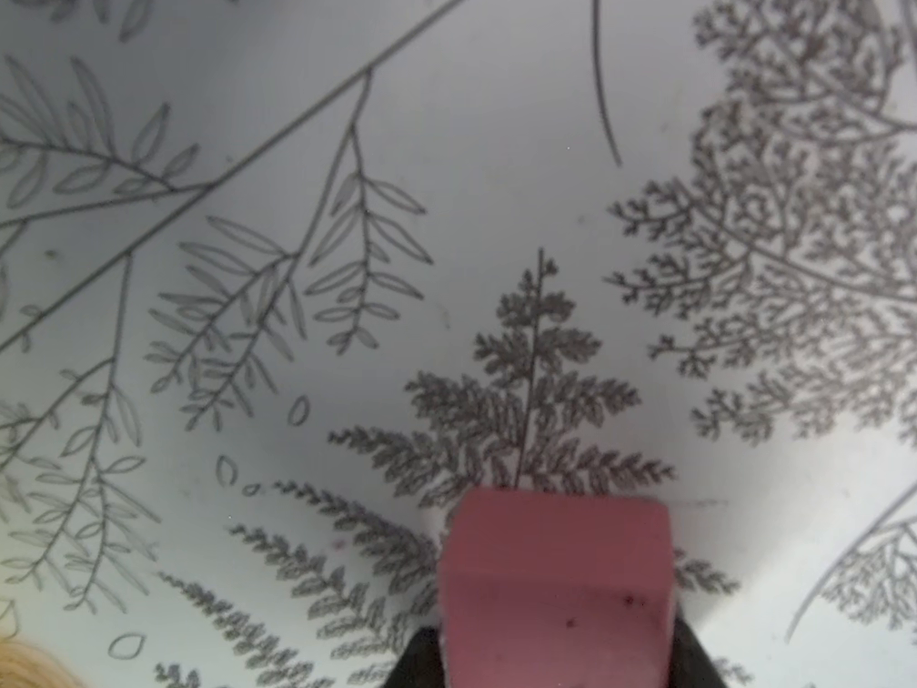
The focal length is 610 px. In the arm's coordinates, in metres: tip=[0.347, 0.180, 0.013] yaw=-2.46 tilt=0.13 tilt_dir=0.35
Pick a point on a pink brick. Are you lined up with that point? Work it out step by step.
Pink brick: at (556, 589)
Spot straight below the gripper: (549, 658)
Gap right in the image ≈ 0.001 m
Gap up in the image ≈ 0.022 m
Image right, in the arm's axes = (cos(yaw), sin(yaw)) = (cos(-2.46), sin(-2.46)) = (-0.777, -0.630)
Image up, in the arm's axes = (-sin(yaw), cos(yaw)) = (0.630, -0.777)
Move = gap right × image right + gap up × image up = 0.001 × (-0.777, -0.630) + 0.022 × (0.630, -0.777) = (0.013, -0.018) m
Goal = tip + move = (0.347, 0.180) + (0.013, -0.018) = (0.360, 0.162) m
Length of the move = √(0.013² + (-0.018)²) = 0.022 m
Lined up (within 0.02 m)? 0.022 ≥ 0.02, so no
